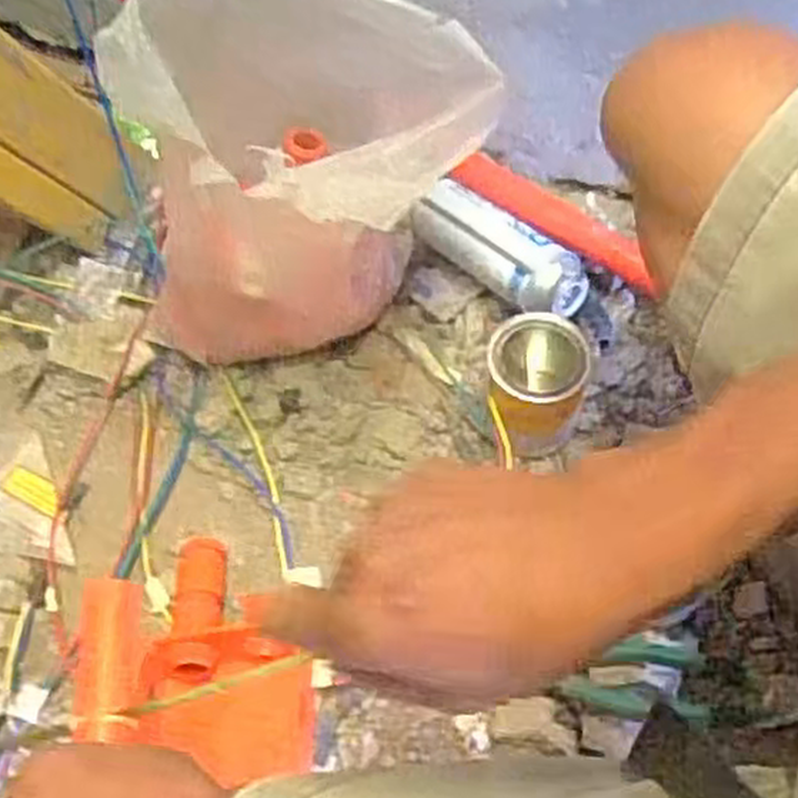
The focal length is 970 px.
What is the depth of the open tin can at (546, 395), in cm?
82.6
